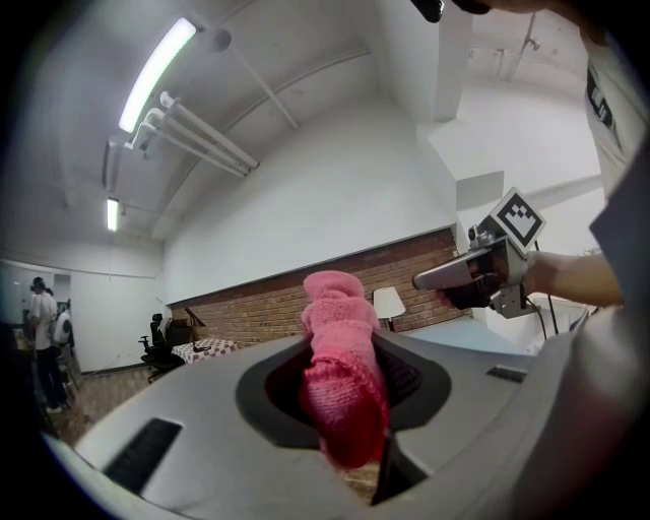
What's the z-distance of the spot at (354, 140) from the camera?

45.1 in

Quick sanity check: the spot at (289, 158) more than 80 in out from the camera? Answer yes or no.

No

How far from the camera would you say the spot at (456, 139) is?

26.0 in

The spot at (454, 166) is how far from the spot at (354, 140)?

33.6 in

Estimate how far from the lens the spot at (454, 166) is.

26.3 in

